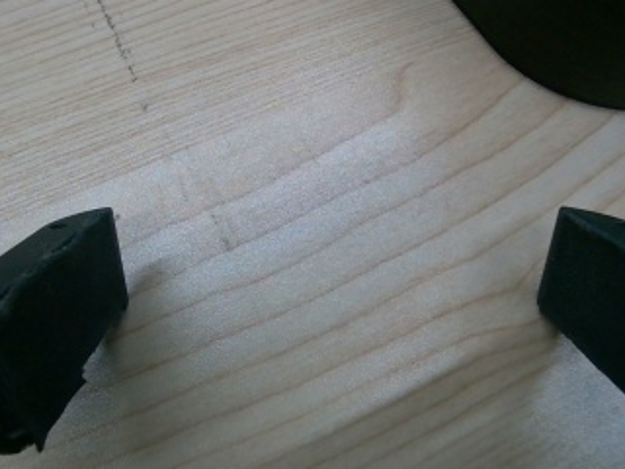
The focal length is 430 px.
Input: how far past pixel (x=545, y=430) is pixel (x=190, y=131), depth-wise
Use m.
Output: 0.02 meters
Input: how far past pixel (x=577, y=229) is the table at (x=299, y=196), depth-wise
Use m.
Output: 0.03 meters
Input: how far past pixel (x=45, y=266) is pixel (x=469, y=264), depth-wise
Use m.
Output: 0.04 meters
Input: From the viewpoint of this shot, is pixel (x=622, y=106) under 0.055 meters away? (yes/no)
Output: No
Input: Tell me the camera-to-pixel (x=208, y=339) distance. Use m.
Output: 0.09 meters
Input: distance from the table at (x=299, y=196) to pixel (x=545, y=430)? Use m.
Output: 0.07 meters
